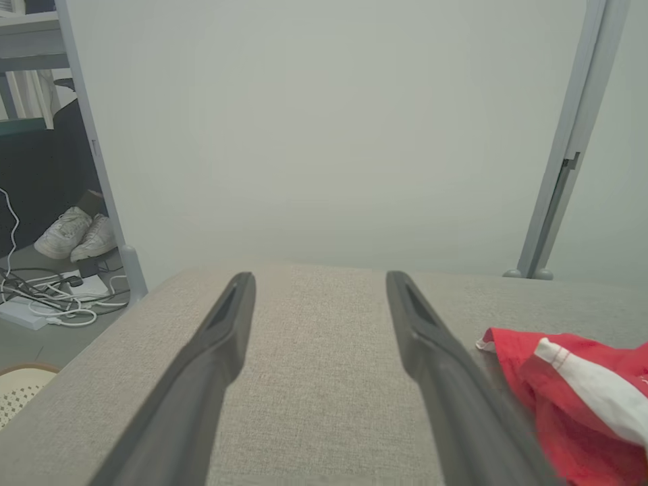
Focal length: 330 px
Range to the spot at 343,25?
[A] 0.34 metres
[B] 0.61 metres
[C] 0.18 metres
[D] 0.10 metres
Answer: B
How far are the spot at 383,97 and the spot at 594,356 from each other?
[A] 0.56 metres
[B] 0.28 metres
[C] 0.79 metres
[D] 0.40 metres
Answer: A
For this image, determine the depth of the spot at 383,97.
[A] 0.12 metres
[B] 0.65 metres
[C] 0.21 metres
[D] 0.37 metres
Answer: B
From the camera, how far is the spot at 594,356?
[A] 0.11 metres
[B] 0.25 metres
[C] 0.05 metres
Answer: B
